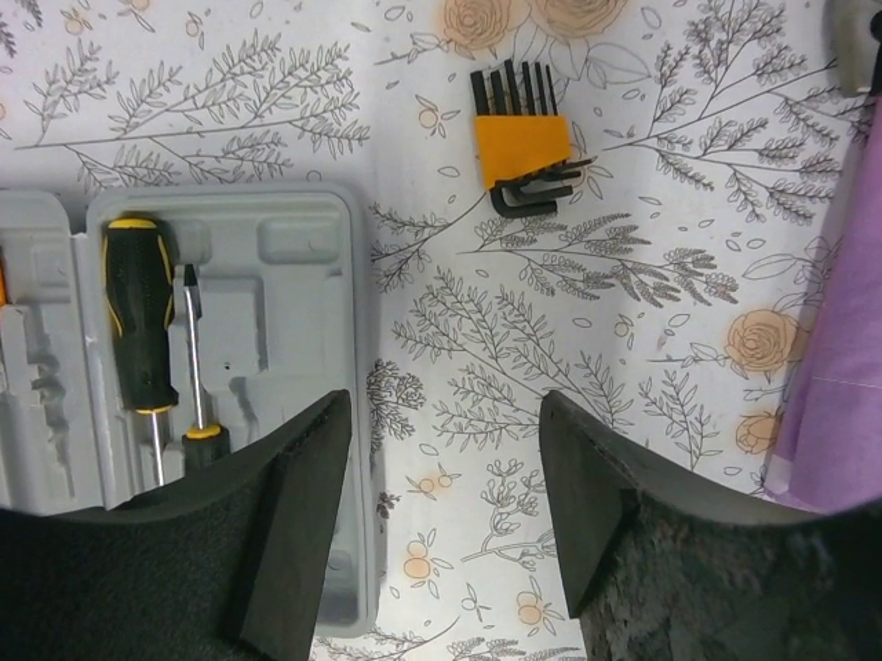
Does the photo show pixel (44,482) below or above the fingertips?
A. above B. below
B
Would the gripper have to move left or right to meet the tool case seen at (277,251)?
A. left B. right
A
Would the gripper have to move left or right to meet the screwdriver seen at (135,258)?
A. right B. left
B
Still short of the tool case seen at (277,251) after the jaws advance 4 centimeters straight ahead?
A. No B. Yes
B
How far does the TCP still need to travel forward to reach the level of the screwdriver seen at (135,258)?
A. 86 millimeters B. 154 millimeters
A
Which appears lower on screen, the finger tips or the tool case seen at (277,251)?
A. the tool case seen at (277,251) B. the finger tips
B
